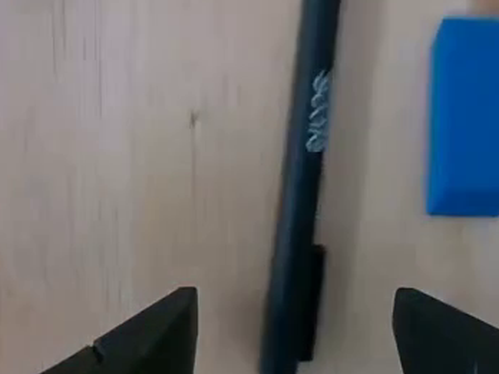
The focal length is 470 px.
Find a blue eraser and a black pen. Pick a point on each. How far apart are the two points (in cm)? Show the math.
Blue eraser: at (478, 49), depth ≈ 12.0 cm
Black pen: at (296, 281), depth ≈ 11.5 cm
Gap across the image ≈ 7.6 cm
Depth gap = 12.0 - 11.5 = 0.5 cm
Distance = √(gap across the image² + depth gap²) = √(7.6² + 0.5²) = 7.6 cm
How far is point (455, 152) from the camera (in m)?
0.122
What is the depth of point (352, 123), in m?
0.124
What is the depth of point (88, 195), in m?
0.119
